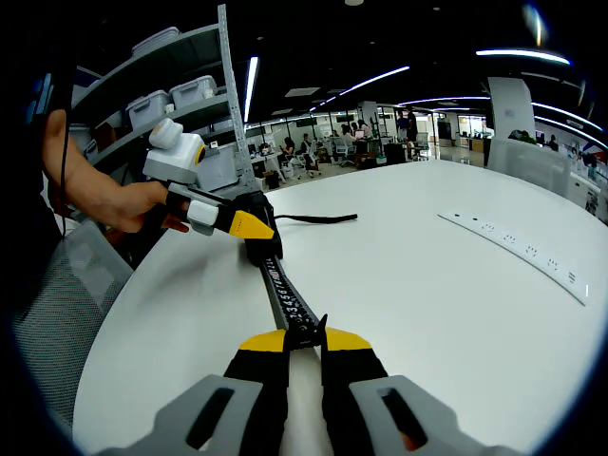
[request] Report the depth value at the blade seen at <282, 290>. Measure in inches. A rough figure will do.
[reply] 6 in.
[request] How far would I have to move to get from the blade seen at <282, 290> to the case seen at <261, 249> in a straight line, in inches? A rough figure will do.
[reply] 3 in.
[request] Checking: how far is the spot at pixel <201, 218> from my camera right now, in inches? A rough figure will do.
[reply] 8 in.
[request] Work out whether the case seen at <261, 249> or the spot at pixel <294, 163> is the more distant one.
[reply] The spot at pixel <294, 163>.
